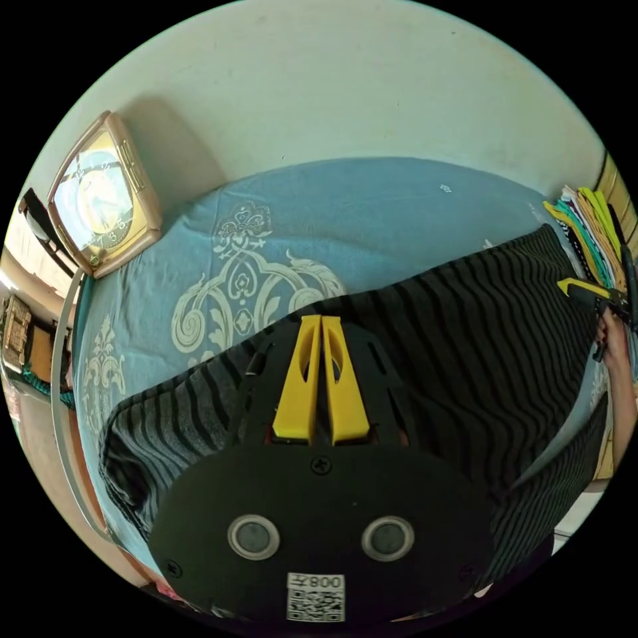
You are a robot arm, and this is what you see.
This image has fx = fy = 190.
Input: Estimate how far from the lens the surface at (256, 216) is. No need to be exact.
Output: Roughly 29 cm from the viewpoint.
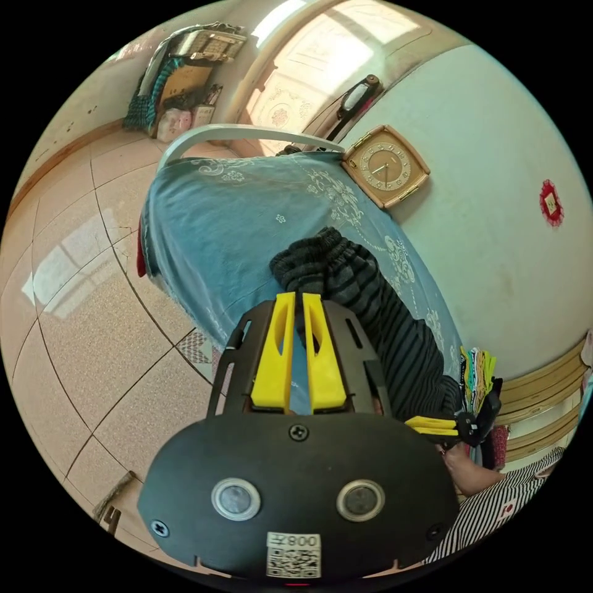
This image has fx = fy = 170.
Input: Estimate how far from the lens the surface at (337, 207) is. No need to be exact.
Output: Roughly 60 cm from the viewpoint.
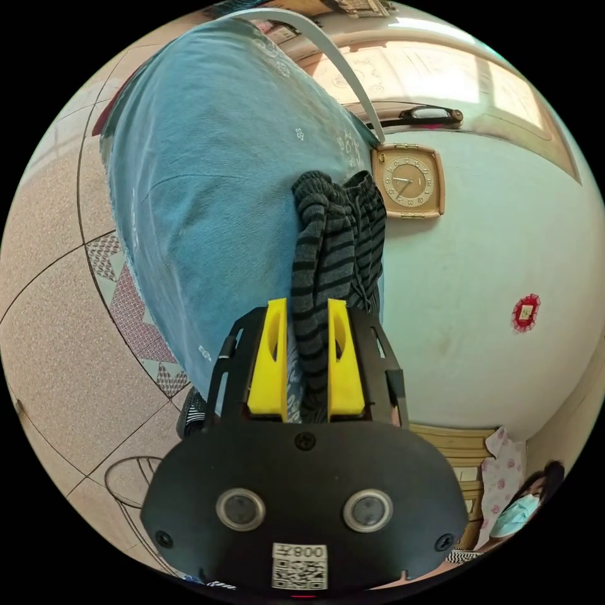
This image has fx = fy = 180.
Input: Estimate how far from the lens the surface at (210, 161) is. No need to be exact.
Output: Roughly 12 cm from the viewpoint.
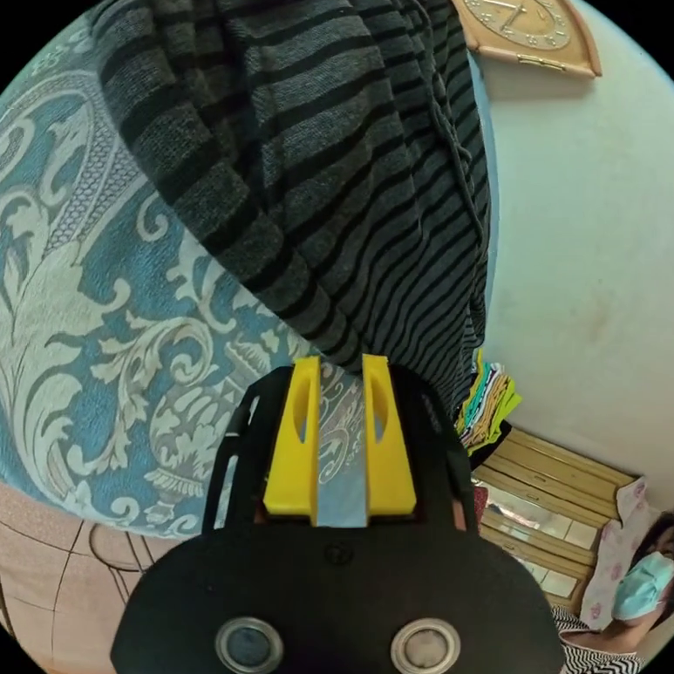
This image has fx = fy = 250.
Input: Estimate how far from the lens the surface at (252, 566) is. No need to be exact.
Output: Roughly 4 cm from the viewpoint.
